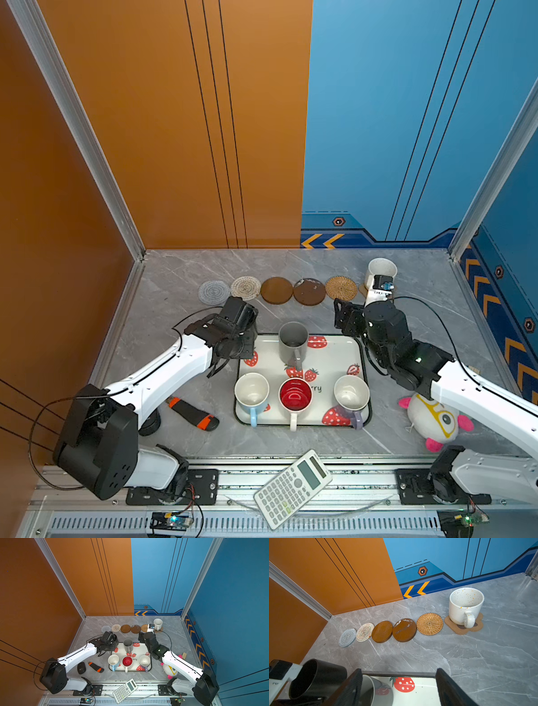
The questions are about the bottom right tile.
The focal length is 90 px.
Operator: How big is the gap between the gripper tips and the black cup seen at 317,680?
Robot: Around 0.26 metres, I'd say.
